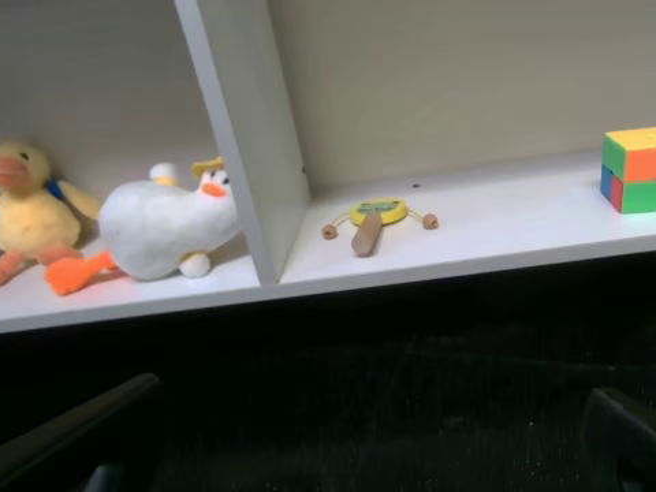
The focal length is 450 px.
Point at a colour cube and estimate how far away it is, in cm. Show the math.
Position in the image: (651, 167)
Edges: (652, 127), (652, 211)
Apparent span = 211 − 127 = 84 px
Physical span ≈ 6.6 cm
Distance = focal length × physical span / apparent span = 450 × 6.6 / 84 = 35.4 cm
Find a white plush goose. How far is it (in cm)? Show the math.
Position in the image: (157, 234)
Edges: (133, 181), (146, 279)
Apparent span = √((146 − 133)² + (279 − 181)²) = 99 px
Physical span ≈ 7.6 cm
Distance = focal length × physical span / apparent span = 450 × 7.6 / 99 = 34.5 cm
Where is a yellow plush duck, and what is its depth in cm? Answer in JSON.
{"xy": [14, 205], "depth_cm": 40.3}
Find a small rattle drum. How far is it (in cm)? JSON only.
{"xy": [376, 223], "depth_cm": 37.8}
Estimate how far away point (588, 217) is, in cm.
34.8
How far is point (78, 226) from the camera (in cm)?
44.8
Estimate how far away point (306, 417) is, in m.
0.326
